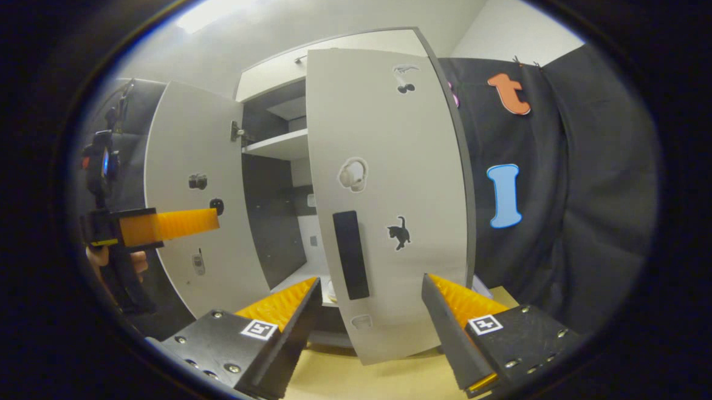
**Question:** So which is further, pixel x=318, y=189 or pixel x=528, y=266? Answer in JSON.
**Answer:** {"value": "pixel x=528, y=266"}

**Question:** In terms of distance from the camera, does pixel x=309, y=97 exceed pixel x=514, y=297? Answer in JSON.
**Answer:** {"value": false}

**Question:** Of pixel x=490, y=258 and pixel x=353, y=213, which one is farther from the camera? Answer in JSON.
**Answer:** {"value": "pixel x=490, y=258"}

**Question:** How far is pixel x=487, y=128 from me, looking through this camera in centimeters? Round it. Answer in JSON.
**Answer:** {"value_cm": 63}

